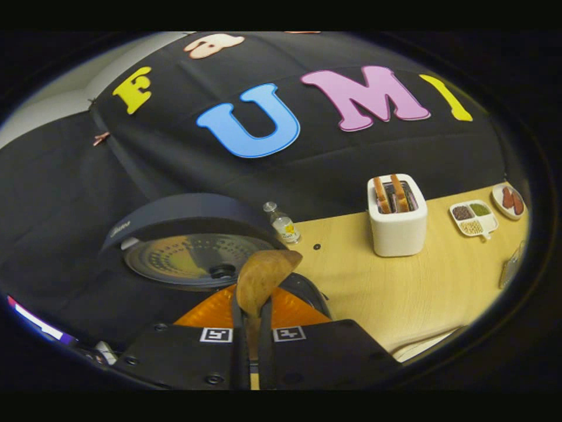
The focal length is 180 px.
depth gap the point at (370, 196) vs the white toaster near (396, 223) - 3.6 inches.
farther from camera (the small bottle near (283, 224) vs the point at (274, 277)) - The small bottle near (283, 224).
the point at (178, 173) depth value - 24.8 inches.
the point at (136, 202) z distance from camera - 25.1 inches.
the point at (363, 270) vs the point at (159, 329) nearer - The point at (159, 329).
